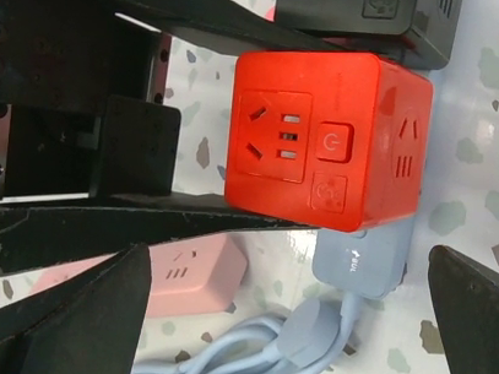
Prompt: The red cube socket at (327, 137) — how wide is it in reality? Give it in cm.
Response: 7.8 cm

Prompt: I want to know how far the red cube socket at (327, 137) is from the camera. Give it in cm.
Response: 16.0 cm

